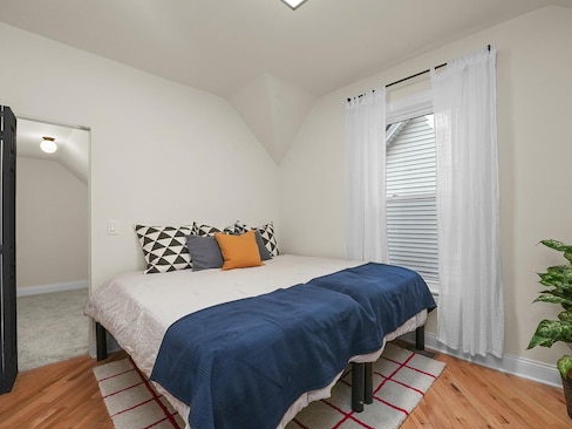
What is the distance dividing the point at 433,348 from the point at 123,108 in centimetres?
339

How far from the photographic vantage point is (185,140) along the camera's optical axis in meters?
2.91

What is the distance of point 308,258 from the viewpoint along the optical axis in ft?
9.48

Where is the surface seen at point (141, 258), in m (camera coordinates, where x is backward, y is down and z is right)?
(-2.58, 0.41, -1.30)

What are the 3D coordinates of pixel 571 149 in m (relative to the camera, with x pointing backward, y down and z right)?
(-1.67, -0.41, 1.83)

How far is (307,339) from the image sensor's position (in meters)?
1.18

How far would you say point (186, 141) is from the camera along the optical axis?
115 inches

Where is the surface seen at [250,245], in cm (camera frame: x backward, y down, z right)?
(-257, 30, -32)

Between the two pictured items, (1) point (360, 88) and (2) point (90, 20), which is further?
(1) point (360, 88)

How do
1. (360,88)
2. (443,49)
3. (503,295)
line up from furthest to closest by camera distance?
(360,88), (443,49), (503,295)

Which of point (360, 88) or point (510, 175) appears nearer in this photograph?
point (510, 175)

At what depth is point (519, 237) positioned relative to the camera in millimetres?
1826

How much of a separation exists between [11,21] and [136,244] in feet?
5.76

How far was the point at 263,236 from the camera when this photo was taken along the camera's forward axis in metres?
3.12

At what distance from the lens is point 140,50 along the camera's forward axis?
7.88ft

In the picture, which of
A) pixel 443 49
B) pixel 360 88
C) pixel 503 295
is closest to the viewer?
pixel 503 295

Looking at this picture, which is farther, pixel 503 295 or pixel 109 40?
pixel 109 40

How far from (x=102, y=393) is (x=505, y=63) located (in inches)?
139

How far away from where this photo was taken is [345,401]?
5.20 ft

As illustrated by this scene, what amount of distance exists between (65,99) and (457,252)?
327cm

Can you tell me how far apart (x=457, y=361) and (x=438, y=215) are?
3.77 feet

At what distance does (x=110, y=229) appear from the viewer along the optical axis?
243 centimetres

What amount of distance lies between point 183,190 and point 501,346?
9.78 ft
